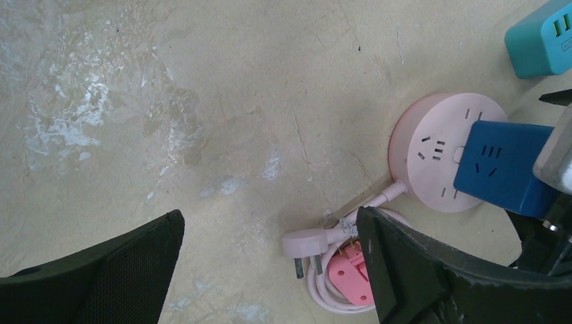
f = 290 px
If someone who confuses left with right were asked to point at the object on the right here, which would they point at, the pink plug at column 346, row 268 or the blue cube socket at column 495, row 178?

the pink plug

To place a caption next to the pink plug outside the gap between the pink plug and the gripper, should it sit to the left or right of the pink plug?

right

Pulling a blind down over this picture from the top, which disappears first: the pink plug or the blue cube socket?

the blue cube socket

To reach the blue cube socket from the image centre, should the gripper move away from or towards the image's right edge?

towards

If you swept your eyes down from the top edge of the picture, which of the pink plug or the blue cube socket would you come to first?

the blue cube socket

